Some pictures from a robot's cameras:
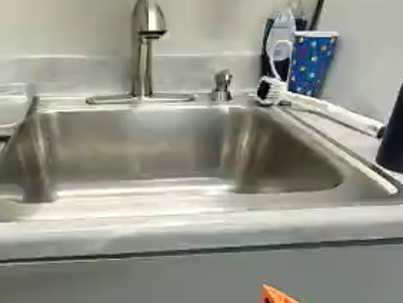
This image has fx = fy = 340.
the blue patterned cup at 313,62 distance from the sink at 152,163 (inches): 15.8
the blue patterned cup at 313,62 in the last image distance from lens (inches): 32.7
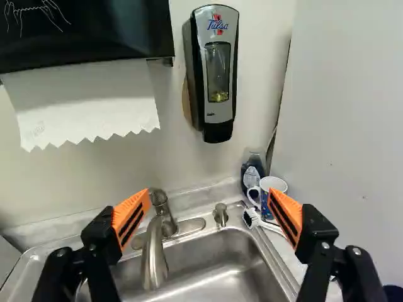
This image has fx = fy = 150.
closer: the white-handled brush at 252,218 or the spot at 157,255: spot at 157,255
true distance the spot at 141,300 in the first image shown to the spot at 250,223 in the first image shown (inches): 6.8
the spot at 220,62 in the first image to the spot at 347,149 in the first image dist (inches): 16.5
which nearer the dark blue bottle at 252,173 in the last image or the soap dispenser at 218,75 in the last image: soap dispenser
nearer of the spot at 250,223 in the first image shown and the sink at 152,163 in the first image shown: spot at 250,223 in the first image shown
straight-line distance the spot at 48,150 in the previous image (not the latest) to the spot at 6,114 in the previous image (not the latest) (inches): 4.6
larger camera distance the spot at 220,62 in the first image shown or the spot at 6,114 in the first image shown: spot at 220,62 in the first image shown
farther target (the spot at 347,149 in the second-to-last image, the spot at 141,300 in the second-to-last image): spot at 347,149 in the second-to-last image
